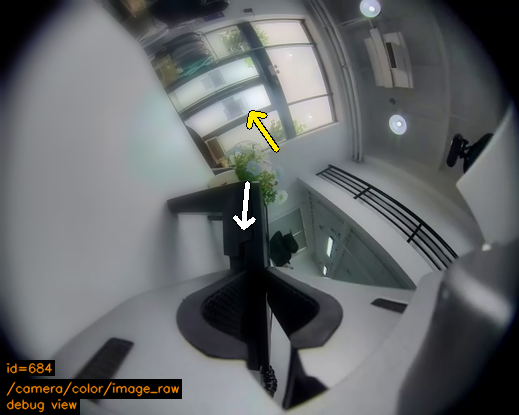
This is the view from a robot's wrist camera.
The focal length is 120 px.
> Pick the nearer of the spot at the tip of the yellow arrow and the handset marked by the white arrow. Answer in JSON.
{"result": "handset marked by the white arrow"}
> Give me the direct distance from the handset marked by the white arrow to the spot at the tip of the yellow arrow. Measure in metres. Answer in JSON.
{"result_m": 3.46}
